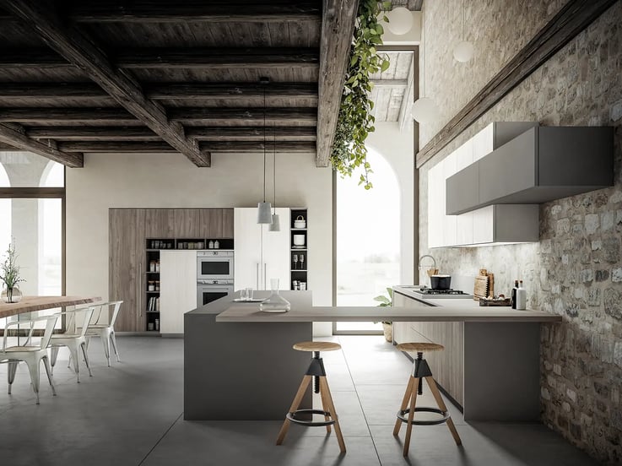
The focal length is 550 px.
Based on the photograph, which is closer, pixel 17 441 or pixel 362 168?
pixel 17 441

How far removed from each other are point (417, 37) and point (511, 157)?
5.48 metres

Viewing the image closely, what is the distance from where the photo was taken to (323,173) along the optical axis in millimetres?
8977

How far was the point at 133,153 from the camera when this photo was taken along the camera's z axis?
9078mm

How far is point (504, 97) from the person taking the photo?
16.2 ft

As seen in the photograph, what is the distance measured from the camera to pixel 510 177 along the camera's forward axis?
12.2 feet

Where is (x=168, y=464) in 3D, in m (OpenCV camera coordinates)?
(-0.89, 1.44, 3.42)

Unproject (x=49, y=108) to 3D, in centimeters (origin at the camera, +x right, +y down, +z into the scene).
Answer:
(-305, -145, 642)

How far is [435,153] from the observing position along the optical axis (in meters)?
7.48

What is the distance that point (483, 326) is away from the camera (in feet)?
13.9

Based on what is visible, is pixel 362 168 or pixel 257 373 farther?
pixel 362 168

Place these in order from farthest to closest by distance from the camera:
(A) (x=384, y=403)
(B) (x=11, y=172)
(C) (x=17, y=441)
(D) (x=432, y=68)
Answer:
(B) (x=11, y=172) → (D) (x=432, y=68) → (A) (x=384, y=403) → (C) (x=17, y=441)

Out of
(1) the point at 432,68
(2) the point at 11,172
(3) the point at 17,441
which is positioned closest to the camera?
(3) the point at 17,441

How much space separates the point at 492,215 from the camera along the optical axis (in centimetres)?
437

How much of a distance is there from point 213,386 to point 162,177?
5422 millimetres

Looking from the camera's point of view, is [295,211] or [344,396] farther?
[295,211]

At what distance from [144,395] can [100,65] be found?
9.69 ft

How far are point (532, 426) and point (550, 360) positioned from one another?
1.74 feet

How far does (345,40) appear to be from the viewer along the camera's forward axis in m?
3.73

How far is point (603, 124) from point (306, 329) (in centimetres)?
251

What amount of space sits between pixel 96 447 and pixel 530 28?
4451mm

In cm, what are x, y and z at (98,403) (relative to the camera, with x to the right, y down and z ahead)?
(-189, 152, 489)

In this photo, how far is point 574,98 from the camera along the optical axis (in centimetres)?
364
